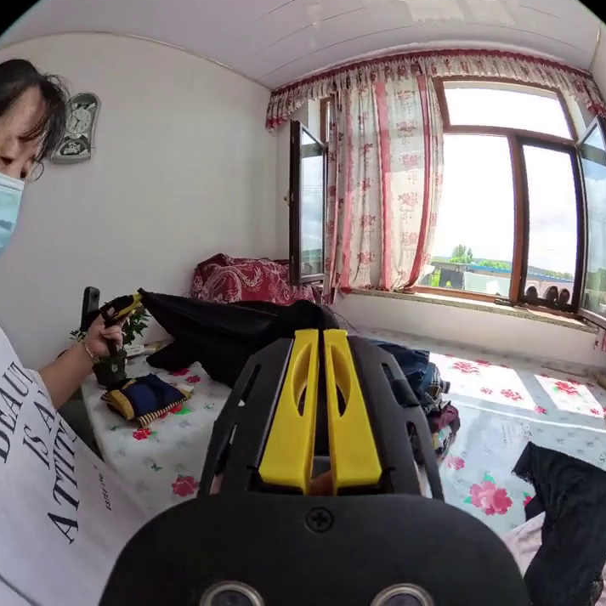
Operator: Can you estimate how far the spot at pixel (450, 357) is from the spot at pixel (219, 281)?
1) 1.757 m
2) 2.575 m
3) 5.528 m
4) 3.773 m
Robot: 1
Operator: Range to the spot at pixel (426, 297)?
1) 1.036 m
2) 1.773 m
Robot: 2
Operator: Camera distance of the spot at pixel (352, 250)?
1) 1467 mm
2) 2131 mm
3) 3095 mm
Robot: 2
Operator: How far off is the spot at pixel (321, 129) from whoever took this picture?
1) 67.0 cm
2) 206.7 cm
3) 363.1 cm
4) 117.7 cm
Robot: 2
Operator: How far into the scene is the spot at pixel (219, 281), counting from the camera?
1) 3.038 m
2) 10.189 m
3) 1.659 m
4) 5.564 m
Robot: 3
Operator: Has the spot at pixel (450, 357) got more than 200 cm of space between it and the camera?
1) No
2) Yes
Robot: 1
